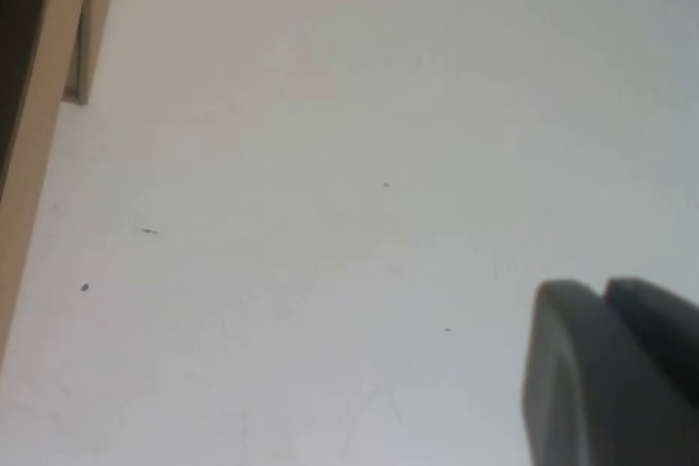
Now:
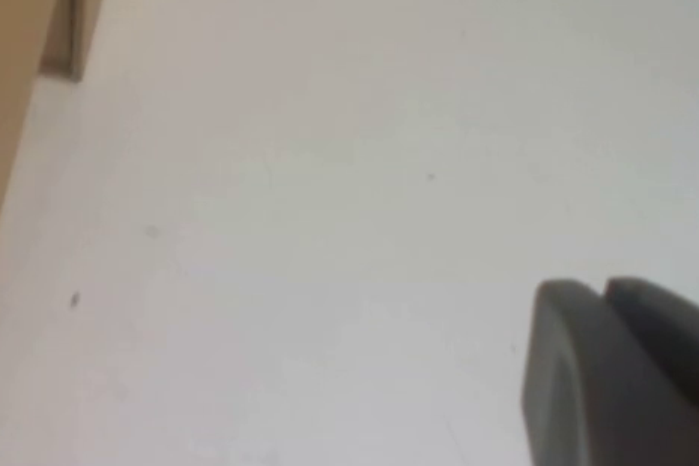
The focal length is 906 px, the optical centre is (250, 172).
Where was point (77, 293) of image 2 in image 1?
[87, 283]
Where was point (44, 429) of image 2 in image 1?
[62, 395]
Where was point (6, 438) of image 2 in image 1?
[33, 402]
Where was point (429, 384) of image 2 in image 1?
[374, 357]
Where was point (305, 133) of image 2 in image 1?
[278, 145]
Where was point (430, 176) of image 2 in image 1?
[383, 182]
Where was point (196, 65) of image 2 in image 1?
[185, 86]
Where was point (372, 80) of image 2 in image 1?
[335, 98]
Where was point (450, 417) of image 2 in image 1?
[390, 384]
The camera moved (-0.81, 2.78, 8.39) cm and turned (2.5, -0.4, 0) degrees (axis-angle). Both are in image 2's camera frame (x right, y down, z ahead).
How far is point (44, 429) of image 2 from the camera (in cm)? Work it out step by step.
Match in image 1: (62, 395)
Lens distortion: small
Without the rotation = (62, 395) rotated by (-2.5, 0.4, 0) degrees = (66, 437)
Parallax in x = 66 − 44 = 22 px
Pixels from centre = 66 − 250 = -184 px
Depth = (focal length × move right − pixels from centre × move ahead) / parallax = (906 × (-0.81) − (-184) × 8.39) / 22 = (-733.86 − (-1543.76)) / 22 = 809.9 / 22 = 36.8 cm
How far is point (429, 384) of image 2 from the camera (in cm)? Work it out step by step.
Match in image 1: (374, 357)
Lens distortion: small
Without the rotation = (374, 357) rotated by (-2.5, 0.4, 0) degrees = (382, 399)
Parallax in x = 382 − 429 = -47 px
Pixels from centre = 382 − 250 = 132 px
Depth = (focal length × move right − pixels from centre × move ahead) / parallax = (906 × (-0.81) − 132 × 8.39) / (-47) = (-733.86 − 1107.48) / (-47) = -1841.34 / (-47) = 39.2 cm
